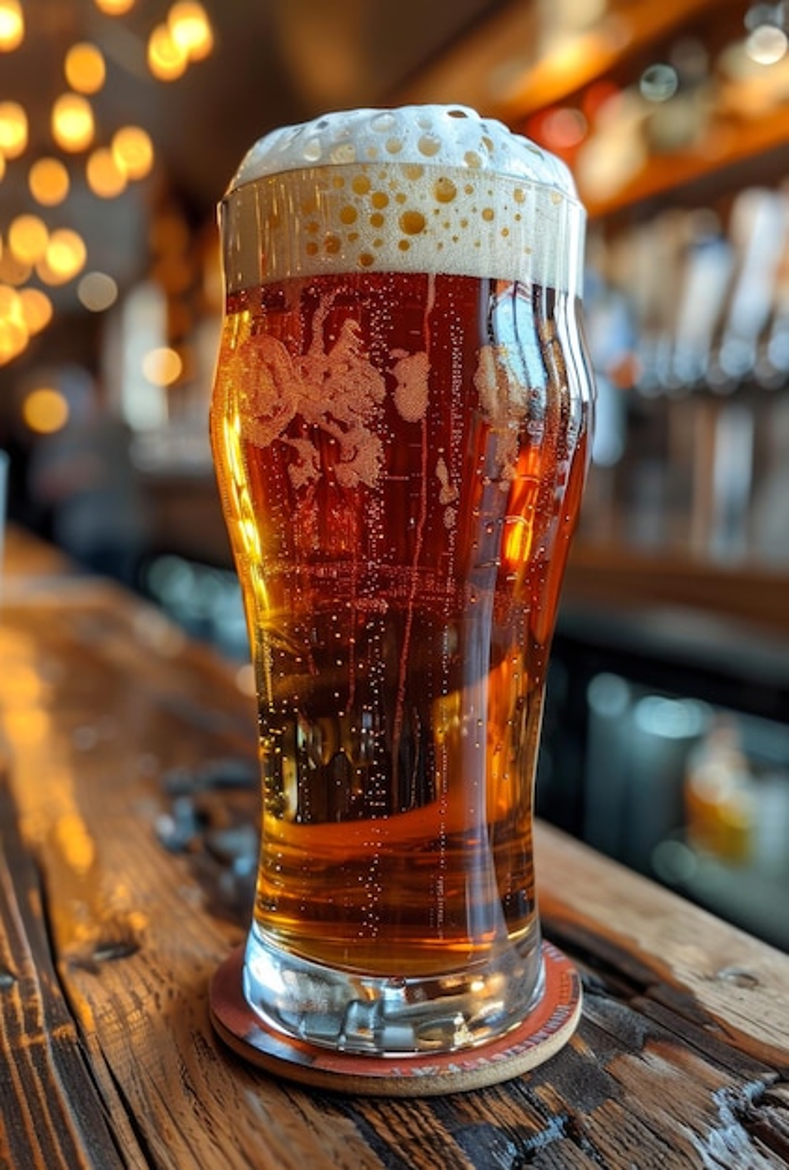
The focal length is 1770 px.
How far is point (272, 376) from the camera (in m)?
0.384
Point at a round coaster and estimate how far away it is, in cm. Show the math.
Position in the image: (401, 1070)
Opposite edges: (229, 1043), (573, 1032)
Span in pixels = √((573 − 229)² + (1043 − 1032)²) = 344 px
Physical span ≈ 7.3 cm
Depth = focal length × physical span ÷ span in pixels = 1770 × 7.3 ÷ 344 = 37.6 cm
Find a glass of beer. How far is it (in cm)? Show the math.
Position in the image: (399, 556)
Opposite edges: (399, 1056), (414, 107)
Span in pixels = √((414 − 399)² + (1056 − 107)²) = 949 px
Physical span ≈ 20.7 cm
Depth = focal length × physical span ÷ span in pixels = 1770 × 20.7 ÷ 949 = 38.6 cm
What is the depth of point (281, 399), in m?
0.383
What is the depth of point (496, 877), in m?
0.396
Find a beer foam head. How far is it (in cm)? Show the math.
Position in the image: (402, 200)
Opposite edges: (227, 197), (578, 204)
Span in pixels = √((578 − 227)² + (204 − 197)²) = 351 px
Physical span ≈ 7.6 cm
Depth = focal length × physical span ÷ span in pixels = 1770 × 7.6 ÷ 351 = 38.3 cm
